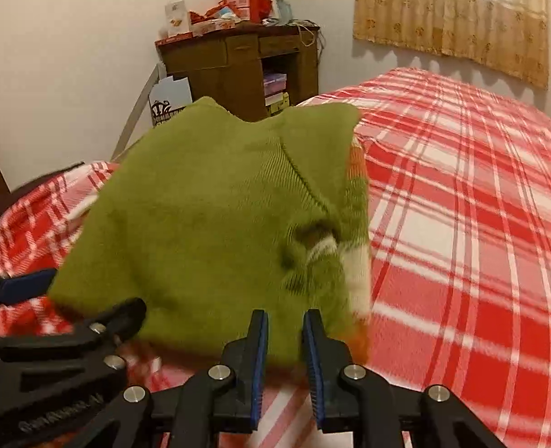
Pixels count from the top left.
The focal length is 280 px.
the spot at column 348, row 312 vs the spot at column 302, row 93 closest: the spot at column 348, row 312
the spot at column 324, row 220 vs the spot at column 148, row 21 closest: the spot at column 324, row 220
the spot at column 233, row 104 vs the spot at column 435, row 175 closest: the spot at column 435, row 175
